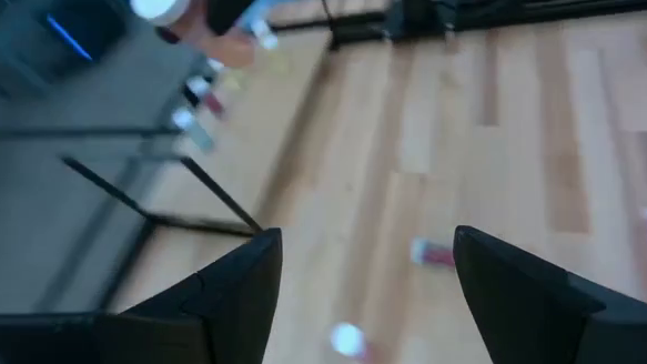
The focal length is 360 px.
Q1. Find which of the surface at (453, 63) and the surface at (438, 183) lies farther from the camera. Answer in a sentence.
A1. That's the surface at (453, 63).

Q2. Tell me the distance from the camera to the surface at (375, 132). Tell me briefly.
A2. Looks like 54 centimeters.

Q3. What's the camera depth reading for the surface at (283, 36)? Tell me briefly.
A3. Depth: 68 centimeters.

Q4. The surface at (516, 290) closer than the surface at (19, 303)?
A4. Yes

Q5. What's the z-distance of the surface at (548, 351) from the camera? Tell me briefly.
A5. Roughly 6 centimeters.

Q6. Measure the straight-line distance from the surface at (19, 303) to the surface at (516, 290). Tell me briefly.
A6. Roughly 235 centimeters in a straight line.

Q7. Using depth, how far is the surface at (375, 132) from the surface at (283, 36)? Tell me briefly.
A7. ~30 centimeters

